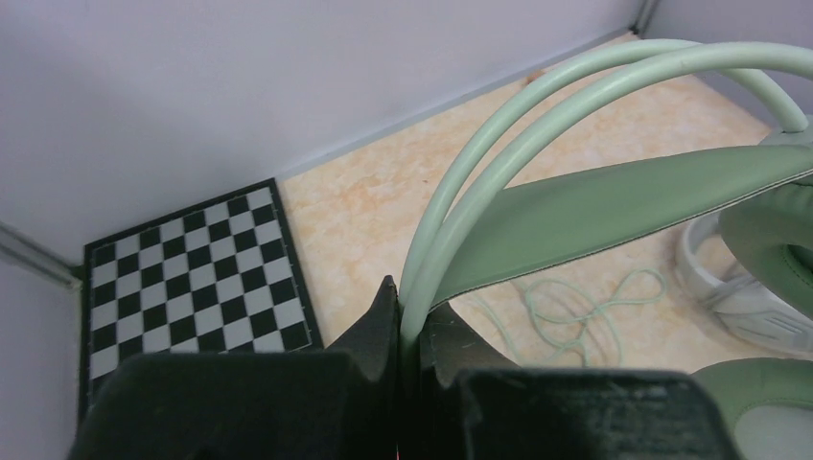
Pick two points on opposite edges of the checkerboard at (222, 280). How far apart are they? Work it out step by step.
Real size ≈ 31.2 cm
Edges: (85, 314), (297, 263)
Size in pixels = sqrt((297 - 85)^2 + (314 - 263)^2) = 218 px
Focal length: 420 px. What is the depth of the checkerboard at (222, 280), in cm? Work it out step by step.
Depth = focal length * real size / size in pixels = 420 * 31.2 / 218 = 60.1 cm
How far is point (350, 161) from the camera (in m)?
0.73
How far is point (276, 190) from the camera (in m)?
0.68
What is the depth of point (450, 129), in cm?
75.4
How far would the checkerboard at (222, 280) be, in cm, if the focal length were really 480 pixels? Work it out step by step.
Depth = focal length * real size / size in pixels = 480 * 31.2 / 218 = 68.7 cm
